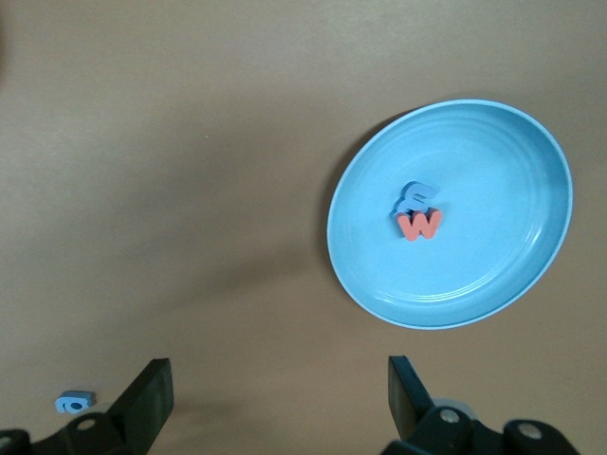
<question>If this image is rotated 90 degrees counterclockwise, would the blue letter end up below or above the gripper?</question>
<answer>above</answer>
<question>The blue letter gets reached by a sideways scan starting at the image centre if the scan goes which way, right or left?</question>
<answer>right</answer>
